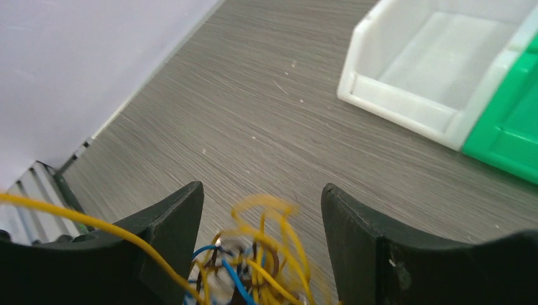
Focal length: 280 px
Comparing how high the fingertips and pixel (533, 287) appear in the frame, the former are higher.
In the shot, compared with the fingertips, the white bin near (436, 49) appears higher.
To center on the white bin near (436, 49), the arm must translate right.
